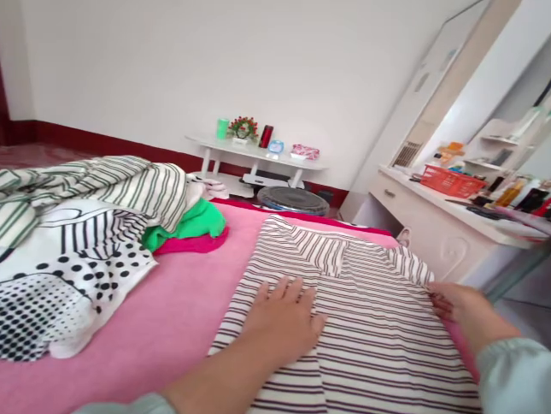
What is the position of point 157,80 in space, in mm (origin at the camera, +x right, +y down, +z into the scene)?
(-828, -1184, 1941)

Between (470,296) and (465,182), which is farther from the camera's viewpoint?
(465,182)

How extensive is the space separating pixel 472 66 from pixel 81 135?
10.399 feet

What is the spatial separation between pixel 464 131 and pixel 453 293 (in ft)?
4.598

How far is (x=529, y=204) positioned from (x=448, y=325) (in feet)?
2.382

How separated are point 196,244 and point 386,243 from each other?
45.4 centimetres

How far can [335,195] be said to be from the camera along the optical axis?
7.640 feet

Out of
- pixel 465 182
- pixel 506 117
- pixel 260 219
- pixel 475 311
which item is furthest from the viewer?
pixel 506 117

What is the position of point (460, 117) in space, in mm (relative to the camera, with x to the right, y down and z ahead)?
(969, -615, 1294)

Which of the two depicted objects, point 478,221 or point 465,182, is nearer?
point 478,221

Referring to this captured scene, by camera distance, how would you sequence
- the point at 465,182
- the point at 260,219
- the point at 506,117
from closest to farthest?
the point at 260,219, the point at 465,182, the point at 506,117

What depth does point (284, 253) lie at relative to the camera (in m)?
0.492

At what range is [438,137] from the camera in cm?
135.1

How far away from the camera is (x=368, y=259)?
0.552 meters

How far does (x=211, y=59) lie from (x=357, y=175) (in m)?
1.492

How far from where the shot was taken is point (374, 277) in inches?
18.92

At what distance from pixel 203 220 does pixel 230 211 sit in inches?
5.20

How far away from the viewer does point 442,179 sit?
3.344 feet

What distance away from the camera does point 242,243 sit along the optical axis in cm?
50.3

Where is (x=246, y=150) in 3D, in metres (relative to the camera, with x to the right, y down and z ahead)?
(-0.206, -0.553, 1.966)

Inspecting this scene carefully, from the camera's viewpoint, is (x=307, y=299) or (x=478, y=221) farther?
(x=478, y=221)

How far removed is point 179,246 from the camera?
18.05 inches

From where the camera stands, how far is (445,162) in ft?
4.199
